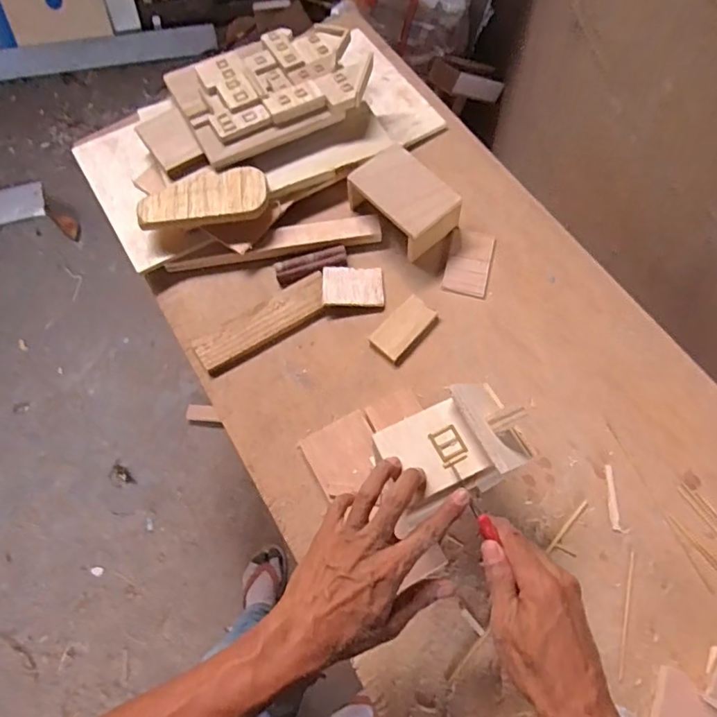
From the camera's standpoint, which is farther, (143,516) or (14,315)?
(14,315)

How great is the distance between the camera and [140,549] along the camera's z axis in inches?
54.25

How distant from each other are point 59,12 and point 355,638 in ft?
8.843

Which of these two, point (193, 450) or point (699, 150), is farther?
point (193, 450)

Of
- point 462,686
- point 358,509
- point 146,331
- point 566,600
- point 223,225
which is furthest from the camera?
point 146,331

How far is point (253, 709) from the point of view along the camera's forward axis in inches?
14.51

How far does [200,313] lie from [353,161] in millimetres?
309

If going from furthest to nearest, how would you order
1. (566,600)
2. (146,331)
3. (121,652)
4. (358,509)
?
(146,331)
(121,652)
(358,509)
(566,600)

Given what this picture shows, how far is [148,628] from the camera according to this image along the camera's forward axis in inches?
51.74

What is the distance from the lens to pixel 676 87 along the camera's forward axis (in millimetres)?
921

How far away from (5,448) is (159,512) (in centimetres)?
49.5

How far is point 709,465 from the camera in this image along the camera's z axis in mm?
608

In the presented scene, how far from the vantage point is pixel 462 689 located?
53.7 cm

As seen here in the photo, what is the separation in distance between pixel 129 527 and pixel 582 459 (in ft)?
3.912

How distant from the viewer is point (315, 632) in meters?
0.397

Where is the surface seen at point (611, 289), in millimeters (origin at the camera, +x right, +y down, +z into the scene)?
(330, -90, 698)

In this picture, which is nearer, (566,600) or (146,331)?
(566,600)

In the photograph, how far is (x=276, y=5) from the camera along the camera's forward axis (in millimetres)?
2146

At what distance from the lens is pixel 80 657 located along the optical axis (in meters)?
1.290

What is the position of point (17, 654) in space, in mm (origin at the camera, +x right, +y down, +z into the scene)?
(-808, 703, 1273)

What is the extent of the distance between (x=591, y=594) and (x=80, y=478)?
134.7cm

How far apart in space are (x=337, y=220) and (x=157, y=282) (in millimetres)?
263

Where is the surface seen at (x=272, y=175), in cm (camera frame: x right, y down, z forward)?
(-12.0, -25.4, 74.5)
